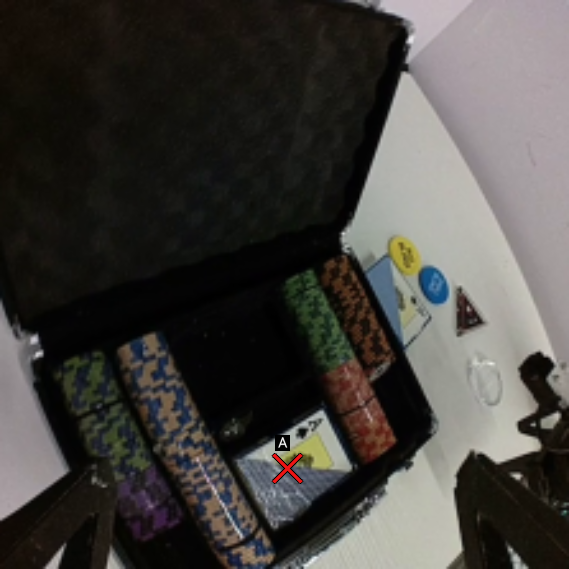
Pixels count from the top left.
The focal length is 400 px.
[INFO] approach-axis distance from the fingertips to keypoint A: 13.3 centimeters
